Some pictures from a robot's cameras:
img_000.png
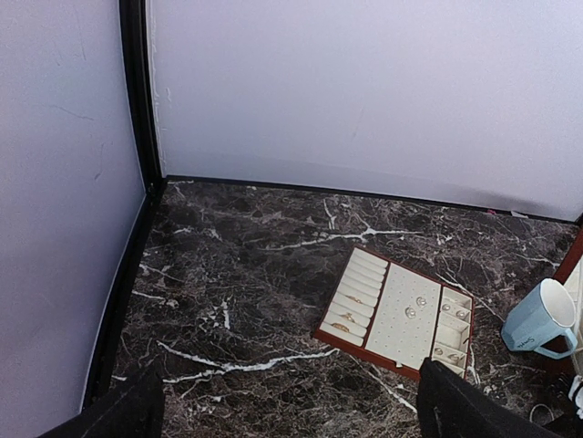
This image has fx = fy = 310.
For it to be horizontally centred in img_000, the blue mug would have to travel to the left.
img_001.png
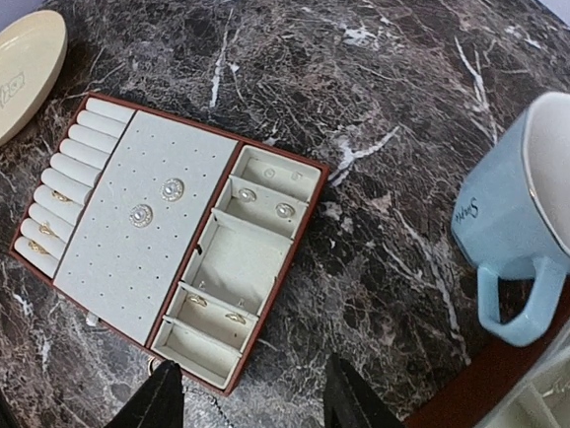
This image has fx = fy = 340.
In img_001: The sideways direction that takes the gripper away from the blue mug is left.
